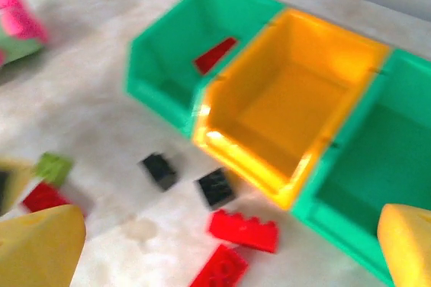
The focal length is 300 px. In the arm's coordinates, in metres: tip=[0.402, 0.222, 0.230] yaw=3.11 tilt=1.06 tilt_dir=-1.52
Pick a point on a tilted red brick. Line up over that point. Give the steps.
Tilted red brick: pixel (215, 55)
Spot straight below the gripper: (265, 280)
Gap right in the picture ≈ -0.046 m
Gap up in the picture ≈ 0.252 m
Picture right, in the arm's axes = (cos(yaw), sin(yaw)) = (cos(3.11), sin(3.11)) = (-1.000, 0.032)
Picture up, in the arm's axes = (-sin(yaw), cos(yaw)) = (-0.032, -1.000)
Move = gap right × picture right + gap up × picture up = -0.046 × (-1.000, 0.032) + 0.252 × (-0.032, -1.000) = (0.038, -0.253) m
New position = tip + move = (0.402, 0.222) + (0.038, -0.253) = (0.440, -0.031) m
Distance to move = √(0.038² + (-0.253)²) = 0.256 m
Lined up already (within 0.02 m)? 0.256 ≥ 0.02, so no
